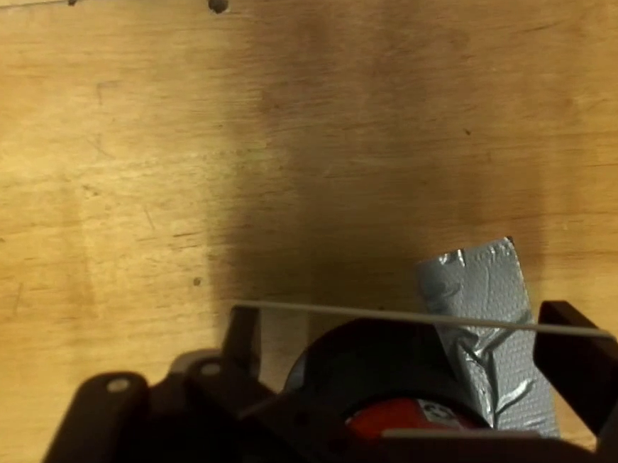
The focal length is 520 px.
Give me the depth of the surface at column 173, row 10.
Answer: 249 mm or so.
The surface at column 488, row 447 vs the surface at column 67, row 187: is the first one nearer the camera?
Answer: Yep
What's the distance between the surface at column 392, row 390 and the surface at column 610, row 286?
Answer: Looks like 132 mm.
